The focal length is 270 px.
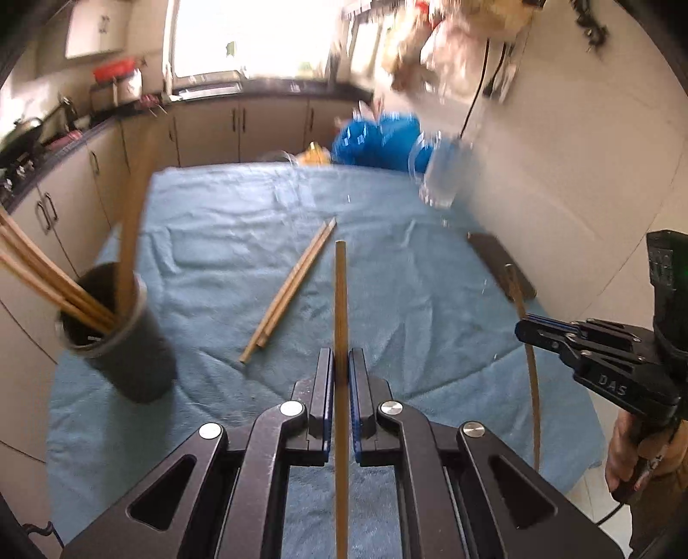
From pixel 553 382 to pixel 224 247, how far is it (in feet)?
1.563

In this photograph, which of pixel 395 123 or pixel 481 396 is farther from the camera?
pixel 395 123

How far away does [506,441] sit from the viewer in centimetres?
19.9

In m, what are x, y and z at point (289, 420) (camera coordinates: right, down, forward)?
(-0.015, 0.040, 0.070)

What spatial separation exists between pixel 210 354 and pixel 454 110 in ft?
2.852

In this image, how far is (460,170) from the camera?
466 millimetres

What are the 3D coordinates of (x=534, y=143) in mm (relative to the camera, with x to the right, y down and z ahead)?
(432, -322, 406)

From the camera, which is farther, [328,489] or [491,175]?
[491,175]

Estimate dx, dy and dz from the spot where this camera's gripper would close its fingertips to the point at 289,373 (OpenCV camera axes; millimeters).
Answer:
(-47, 42, 94)

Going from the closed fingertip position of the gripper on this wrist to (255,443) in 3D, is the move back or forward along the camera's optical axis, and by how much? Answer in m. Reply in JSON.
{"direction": "back", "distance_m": 0.071}

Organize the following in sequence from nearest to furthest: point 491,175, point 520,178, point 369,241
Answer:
point 369,241, point 520,178, point 491,175

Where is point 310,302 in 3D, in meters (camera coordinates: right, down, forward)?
(-0.033, 0.016, 0.283)

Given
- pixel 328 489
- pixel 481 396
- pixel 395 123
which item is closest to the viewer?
pixel 328 489

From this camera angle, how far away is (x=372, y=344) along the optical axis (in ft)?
0.858

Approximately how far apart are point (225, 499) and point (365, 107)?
132.0 centimetres

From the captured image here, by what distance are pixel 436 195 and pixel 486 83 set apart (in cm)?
39.1

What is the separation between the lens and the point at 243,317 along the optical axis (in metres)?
0.253

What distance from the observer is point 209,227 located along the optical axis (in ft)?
1.110

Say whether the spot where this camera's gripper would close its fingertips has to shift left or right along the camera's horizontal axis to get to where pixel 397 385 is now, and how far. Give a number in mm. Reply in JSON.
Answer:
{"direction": "right", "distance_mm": 54}

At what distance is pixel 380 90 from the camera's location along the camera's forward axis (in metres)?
1.061

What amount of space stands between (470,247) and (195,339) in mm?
439

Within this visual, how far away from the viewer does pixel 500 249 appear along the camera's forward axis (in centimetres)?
42.7

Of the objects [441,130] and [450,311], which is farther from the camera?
[441,130]

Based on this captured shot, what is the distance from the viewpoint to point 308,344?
0.248 meters

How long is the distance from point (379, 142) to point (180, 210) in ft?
1.944

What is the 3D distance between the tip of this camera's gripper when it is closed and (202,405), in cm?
14.4

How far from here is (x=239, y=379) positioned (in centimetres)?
20.9
